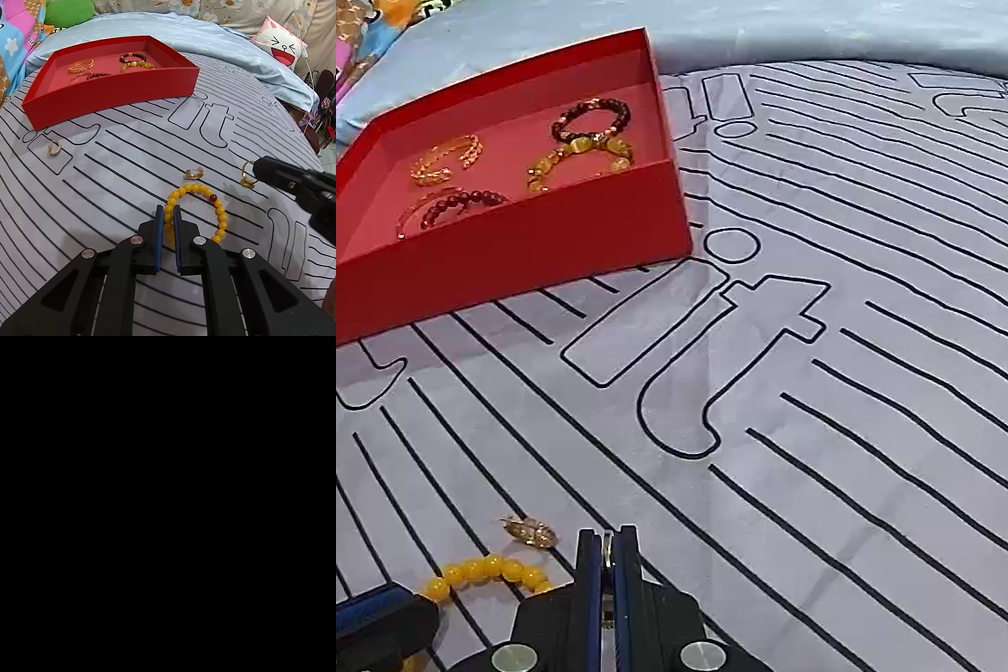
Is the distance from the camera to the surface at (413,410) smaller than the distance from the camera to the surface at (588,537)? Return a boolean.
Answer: false
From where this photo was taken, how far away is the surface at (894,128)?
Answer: 30.5 centimeters
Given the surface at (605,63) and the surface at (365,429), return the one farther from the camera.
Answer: the surface at (605,63)
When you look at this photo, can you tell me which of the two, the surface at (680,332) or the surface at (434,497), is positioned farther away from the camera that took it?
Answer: the surface at (680,332)
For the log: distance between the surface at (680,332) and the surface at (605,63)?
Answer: 28.0 centimeters
